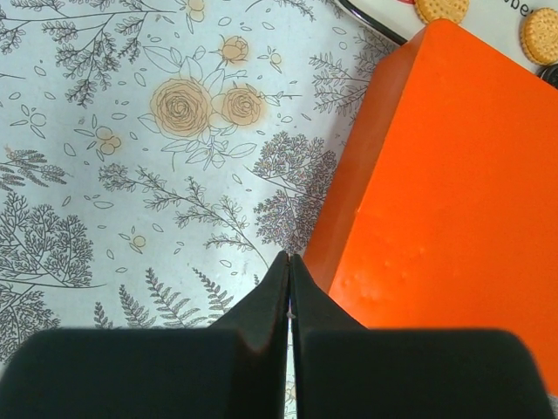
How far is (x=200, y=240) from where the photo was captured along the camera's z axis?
0.258 m

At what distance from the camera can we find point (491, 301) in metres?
0.237

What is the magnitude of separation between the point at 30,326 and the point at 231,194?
14.7cm

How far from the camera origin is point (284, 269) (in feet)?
0.416

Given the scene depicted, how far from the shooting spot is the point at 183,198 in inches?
10.05

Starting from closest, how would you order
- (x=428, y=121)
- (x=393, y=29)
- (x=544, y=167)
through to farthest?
(x=428, y=121) → (x=544, y=167) → (x=393, y=29)

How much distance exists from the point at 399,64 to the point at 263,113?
9.8cm

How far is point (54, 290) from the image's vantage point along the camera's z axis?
235 millimetres

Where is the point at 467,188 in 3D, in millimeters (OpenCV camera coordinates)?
(120, -13, 232)

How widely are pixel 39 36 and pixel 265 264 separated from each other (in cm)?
20.1

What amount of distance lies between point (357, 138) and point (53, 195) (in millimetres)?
201

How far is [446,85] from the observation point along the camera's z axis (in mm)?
229

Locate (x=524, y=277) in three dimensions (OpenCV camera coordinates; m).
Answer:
(0.166, 0.046, 0.243)

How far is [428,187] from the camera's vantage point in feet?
0.741

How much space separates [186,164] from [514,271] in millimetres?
232

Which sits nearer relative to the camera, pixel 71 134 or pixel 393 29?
pixel 71 134

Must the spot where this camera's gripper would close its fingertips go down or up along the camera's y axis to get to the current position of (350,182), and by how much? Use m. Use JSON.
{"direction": "up", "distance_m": 0.038}

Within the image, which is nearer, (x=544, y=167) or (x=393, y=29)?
(x=544, y=167)

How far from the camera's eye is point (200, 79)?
0.258 m

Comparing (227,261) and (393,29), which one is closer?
(227,261)

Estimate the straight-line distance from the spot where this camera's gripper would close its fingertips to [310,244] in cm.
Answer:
12.4

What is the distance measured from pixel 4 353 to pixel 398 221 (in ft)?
0.814

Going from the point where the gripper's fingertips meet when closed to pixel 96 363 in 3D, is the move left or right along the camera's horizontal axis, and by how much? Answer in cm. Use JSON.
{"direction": "left", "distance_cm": 2.1}

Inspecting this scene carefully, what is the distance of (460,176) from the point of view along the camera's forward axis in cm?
23.1

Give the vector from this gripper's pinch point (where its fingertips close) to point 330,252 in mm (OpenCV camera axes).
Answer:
(27, 6, 82)

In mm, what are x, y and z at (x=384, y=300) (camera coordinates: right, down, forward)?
(63, 54, 219)

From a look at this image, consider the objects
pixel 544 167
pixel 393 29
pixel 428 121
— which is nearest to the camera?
pixel 428 121
